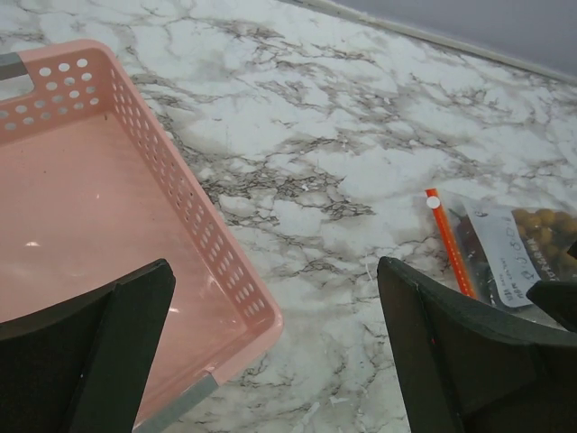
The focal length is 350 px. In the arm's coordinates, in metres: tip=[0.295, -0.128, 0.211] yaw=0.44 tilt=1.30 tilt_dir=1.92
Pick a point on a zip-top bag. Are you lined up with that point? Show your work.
Zip-top bag: pixel (505, 253)
Spot straight below the gripper: (218, 326)
Error right in the picture: about 0.303 m
Error up in the picture: about 0.080 m
Picture right, in the arm's axes = (cos(yaw), sin(yaw)) = (cos(0.44), sin(0.44)) = (0.905, 0.426)
Picture up, in the arm's axes = (-sin(yaw), cos(yaw)) = (-0.426, 0.905)
Move = error right * picture right + error up * picture up = 0.303 * (0.905, 0.426) + 0.080 * (-0.426, 0.905) = (0.240, 0.201) m
New position = tip + move = (0.295, -0.128) + (0.240, 0.201) = (0.535, 0.073) m
Length of the move = sqrt(0.240^2 + 0.201^2) = 0.313 m
Lined up (within 0.02 m)? 0.313 >= 0.02, so no
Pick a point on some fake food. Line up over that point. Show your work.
Fake food: pixel (541, 230)
Spot straight below the gripper: (218, 326)
Error right in the picture: about 0.367 m
Error up in the picture: about 0.113 m
Picture right, in the arm's axes = (cos(yaw), sin(yaw)) = (cos(0.44), sin(0.44)) = (0.905, 0.426)
Picture up, in the arm's axes = (-sin(yaw), cos(yaw)) = (-0.426, 0.905)
Move = error right * picture right + error up * picture up = 0.367 * (0.905, 0.426) + 0.113 * (-0.426, 0.905) = (0.284, 0.259) m
New position = tip + move = (0.295, -0.128) + (0.284, 0.259) = (0.579, 0.131) m
Length of the move = sqrt(0.284^2 + 0.259^2) = 0.384 m
Lined up to begin with (within 0.02 m)? 0.384 >= 0.02, so no
